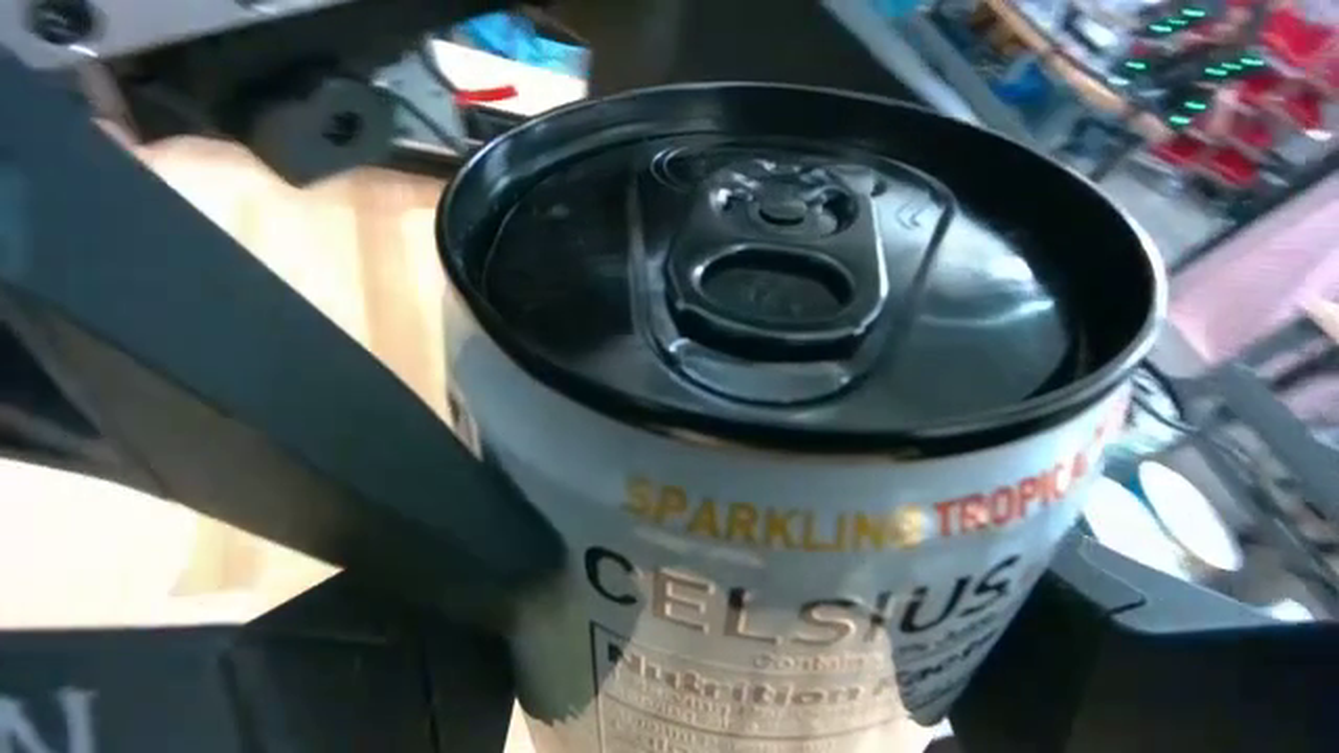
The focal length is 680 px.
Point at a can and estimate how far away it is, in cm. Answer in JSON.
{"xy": [806, 304], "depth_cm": 6.4}
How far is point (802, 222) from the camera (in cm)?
7.1
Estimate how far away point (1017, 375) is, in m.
0.060
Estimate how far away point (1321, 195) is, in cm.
374.7
